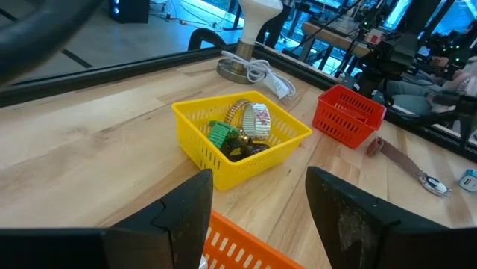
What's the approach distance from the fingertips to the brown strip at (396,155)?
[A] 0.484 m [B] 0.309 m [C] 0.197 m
B
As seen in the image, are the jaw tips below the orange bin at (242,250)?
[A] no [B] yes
A
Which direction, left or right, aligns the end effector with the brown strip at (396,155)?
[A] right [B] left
A
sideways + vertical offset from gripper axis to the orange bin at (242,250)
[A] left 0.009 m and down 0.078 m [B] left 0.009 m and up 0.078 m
A
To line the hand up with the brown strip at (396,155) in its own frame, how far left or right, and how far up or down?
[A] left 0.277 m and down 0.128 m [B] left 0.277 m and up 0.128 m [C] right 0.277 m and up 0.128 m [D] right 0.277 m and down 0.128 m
D
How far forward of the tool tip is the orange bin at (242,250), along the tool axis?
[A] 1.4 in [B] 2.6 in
A
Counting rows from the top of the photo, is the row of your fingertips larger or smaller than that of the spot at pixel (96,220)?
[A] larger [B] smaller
B
